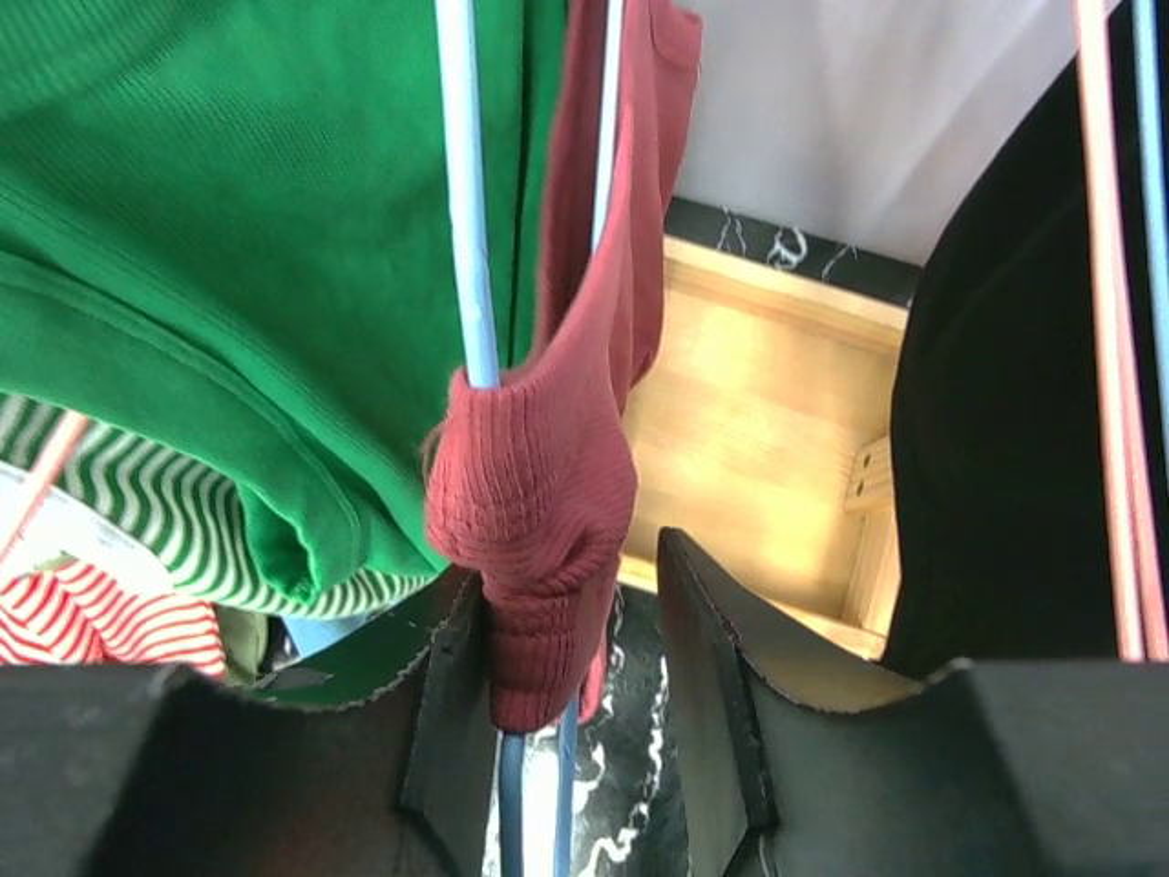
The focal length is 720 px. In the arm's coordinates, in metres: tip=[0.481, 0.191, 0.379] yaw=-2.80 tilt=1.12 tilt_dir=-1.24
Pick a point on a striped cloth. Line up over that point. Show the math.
Striped cloth: at (63, 616)
Where the gripper would land: (583, 539)
Error right in the image ≈ -0.282 m
Error up in the image ≈ -0.011 m
Image right, in the arm's axes = (cos(yaw), sin(yaw)) = (cos(-2.80), sin(-2.80)) = (-0.942, -0.335)
Image up, in the arm's axes = (-sin(yaw), cos(yaw)) = (0.335, -0.942)
Move = error right × image right + error up × image up = -0.282 × (-0.942, -0.335) + (-0.011) × (0.335, -0.942) = (0.262, 0.105) m
Target = tip + move = (0.481, 0.191) + (0.262, 0.105) = (0.743, 0.296) m
Length of the move = √(0.262² + 0.105²) = 0.282 m
Lined up already (within 0.02 m)? 0.282 ≥ 0.02, so no
